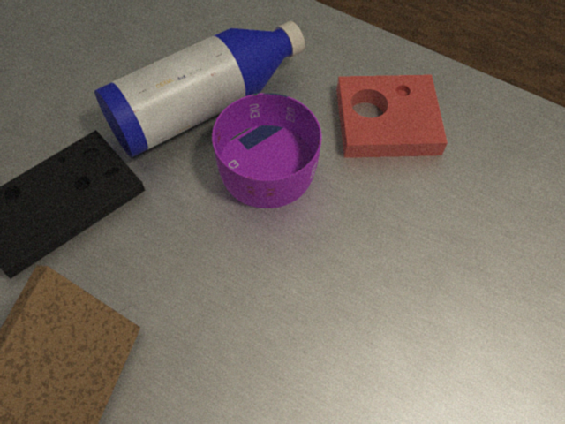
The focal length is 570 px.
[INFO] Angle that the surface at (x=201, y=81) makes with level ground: 40°
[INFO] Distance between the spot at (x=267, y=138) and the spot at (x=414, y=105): 13cm
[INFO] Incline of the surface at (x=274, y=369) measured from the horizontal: 0°
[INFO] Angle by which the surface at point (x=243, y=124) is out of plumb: 6°
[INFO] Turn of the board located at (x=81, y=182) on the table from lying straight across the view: 41°
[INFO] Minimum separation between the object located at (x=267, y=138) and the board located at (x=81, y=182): 6cm
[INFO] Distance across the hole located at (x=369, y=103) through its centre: 3cm
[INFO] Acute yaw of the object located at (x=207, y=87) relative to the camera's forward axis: 54°
